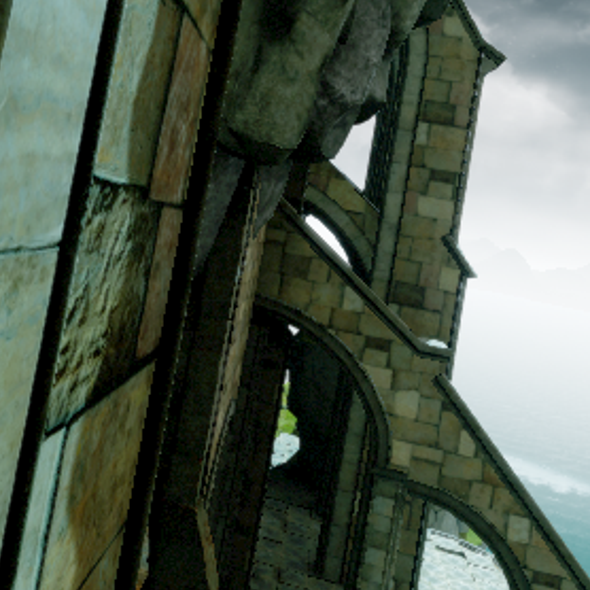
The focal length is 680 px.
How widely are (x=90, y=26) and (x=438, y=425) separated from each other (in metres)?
16.0

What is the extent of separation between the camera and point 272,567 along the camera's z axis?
21075 mm

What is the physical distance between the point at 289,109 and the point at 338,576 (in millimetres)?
14929

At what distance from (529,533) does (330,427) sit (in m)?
9.59

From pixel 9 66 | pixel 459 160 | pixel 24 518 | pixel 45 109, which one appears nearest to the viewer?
pixel 9 66

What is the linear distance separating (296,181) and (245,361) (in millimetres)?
4453

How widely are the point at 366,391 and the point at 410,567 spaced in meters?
7.22

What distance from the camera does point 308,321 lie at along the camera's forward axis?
1636cm

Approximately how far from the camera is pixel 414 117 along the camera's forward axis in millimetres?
19923

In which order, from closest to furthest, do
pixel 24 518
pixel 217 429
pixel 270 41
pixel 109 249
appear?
pixel 24 518
pixel 109 249
pixel 270 41
pixel 217 429

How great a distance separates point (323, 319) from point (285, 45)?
290 inches

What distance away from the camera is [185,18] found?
2219 millimetres

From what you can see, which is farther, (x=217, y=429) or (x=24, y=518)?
(x=217, y=429)

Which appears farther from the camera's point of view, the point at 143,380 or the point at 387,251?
the point at 387,251

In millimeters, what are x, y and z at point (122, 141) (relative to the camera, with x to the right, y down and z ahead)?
(-484, -429, 1821)

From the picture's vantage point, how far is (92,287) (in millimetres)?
1845

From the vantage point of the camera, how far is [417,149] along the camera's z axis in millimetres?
20050

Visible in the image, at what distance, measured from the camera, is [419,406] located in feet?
54.0

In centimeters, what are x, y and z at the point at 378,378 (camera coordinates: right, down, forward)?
(183, 179, 1644)

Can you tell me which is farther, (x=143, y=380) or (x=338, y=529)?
(x=338, y=529)

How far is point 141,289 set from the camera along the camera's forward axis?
2.40 metres

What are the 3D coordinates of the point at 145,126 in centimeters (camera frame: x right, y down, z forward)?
(-46, -52, 202)

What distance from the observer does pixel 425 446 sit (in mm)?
16539
